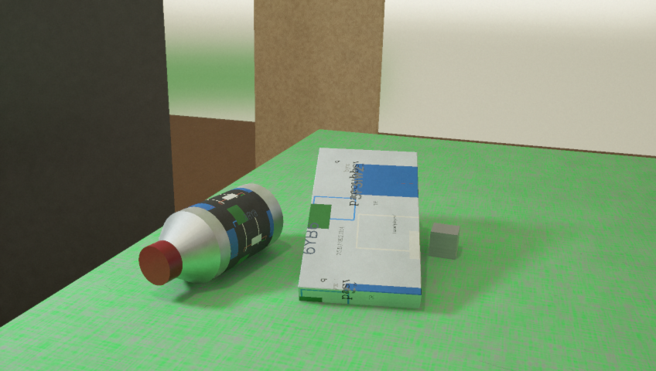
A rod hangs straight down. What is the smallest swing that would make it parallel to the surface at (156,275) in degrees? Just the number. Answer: 0
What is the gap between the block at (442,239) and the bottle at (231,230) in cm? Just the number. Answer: 12.9
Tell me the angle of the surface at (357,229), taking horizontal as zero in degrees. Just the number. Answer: 27
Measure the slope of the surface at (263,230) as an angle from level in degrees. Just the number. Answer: 87
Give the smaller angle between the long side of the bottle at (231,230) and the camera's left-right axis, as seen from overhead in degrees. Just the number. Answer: 61
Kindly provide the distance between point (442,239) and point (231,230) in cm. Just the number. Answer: 18.4
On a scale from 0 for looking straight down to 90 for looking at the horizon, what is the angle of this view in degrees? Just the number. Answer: 73
